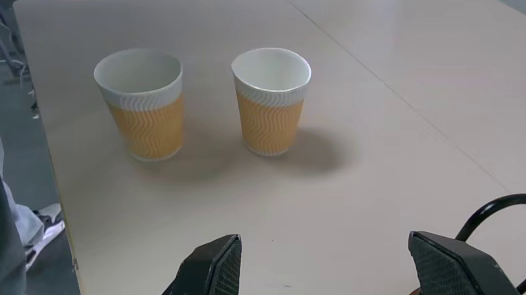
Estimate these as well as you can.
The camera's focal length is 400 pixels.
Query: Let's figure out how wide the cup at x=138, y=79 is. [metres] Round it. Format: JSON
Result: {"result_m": 0.06}
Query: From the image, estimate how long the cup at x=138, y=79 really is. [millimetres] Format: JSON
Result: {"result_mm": 100}
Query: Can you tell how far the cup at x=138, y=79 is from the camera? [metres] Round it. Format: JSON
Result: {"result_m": 0.37}
